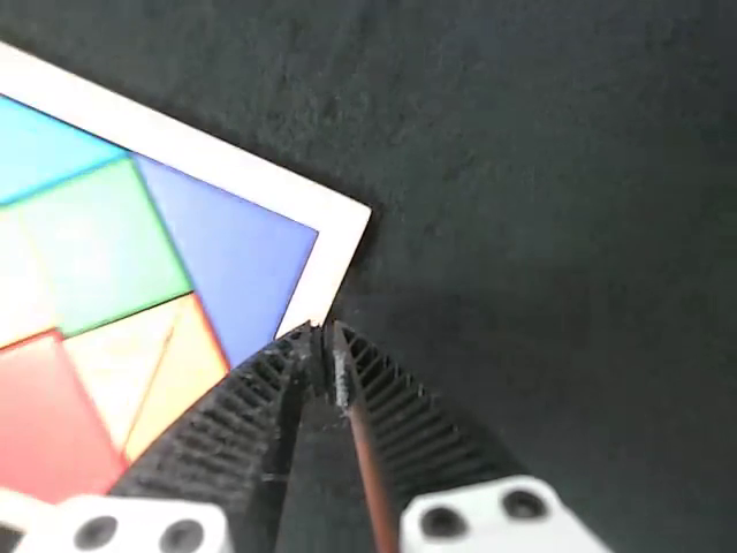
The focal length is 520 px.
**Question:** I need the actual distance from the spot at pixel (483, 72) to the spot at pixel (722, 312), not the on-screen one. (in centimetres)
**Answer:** About 9.4 cm.

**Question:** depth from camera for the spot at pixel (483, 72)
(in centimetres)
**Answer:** About 13.2 cm.

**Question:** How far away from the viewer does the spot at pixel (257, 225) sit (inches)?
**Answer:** About 5.3 in.

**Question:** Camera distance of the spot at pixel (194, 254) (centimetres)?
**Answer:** About 13.5 cm.

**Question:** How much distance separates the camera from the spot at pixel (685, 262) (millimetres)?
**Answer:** About 142 mm.

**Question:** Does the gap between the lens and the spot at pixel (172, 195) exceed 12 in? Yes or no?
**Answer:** No.

